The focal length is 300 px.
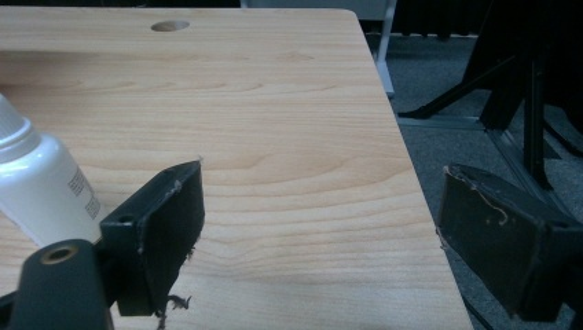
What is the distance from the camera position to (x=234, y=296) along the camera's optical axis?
0.409 feet

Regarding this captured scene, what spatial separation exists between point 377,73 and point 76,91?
27.3 centimetres

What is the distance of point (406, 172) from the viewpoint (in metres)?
0.18

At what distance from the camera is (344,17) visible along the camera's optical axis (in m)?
0.42

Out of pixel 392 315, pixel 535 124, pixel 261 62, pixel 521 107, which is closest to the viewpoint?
pixel 392 315

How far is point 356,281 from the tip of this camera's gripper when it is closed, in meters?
0.05

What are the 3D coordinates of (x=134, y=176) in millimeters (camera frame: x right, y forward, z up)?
(-94, 179, -7)

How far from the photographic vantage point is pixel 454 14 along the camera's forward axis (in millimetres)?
2081

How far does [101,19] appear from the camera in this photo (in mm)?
414

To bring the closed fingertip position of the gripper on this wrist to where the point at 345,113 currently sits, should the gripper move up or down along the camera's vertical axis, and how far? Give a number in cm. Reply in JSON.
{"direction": "up", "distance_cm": 4.6}

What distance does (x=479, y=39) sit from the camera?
1.23 metres

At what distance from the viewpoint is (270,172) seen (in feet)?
0.60

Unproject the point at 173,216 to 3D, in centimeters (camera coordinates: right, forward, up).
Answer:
(-3.0, 7.5, -1.3)

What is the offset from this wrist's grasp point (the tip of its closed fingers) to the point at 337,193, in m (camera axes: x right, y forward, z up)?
(0.018, 0.057, -0.010)

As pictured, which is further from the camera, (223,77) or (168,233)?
(223,77)

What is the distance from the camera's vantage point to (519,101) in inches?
49.45

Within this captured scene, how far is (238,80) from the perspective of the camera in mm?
275

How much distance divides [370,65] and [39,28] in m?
0.42

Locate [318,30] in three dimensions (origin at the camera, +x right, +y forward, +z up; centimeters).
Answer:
(3.5, 37.9, 17.0)

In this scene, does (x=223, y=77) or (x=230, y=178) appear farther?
(x=223, y=77)

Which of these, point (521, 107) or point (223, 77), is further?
point (521, 107)

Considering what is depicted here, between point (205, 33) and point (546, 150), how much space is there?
1517 mm

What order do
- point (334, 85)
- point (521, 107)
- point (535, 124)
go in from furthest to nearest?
point (521, 107) → point (535, 124) → point (334, 85)

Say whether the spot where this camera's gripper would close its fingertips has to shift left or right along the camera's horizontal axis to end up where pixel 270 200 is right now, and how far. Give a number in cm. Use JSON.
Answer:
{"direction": "left", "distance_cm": 2.0}

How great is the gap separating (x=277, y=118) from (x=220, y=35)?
0.667 feet

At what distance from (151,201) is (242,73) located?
0.777 feet

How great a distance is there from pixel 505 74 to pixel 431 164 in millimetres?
486
